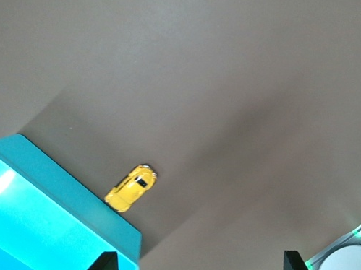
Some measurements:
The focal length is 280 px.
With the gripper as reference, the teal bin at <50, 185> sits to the left.
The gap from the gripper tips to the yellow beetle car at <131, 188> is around 0.39 metres.
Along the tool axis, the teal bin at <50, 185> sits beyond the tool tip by 0.29 metres.
